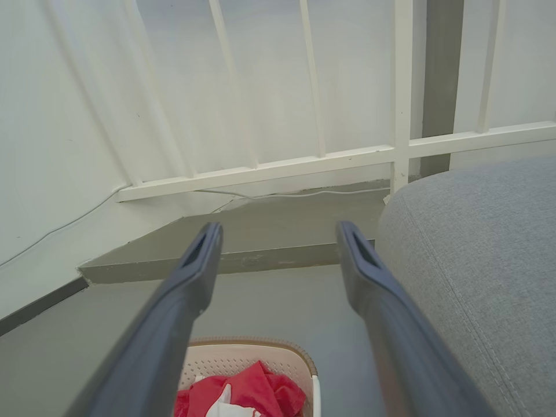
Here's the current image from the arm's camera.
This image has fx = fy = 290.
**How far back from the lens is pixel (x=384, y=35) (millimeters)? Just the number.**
823

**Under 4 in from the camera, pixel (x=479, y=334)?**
no

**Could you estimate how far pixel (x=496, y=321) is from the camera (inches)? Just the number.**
9.2

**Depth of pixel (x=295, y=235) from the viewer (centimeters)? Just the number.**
81.7

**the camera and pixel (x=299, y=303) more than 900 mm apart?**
no

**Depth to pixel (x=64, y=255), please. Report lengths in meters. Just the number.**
0.847

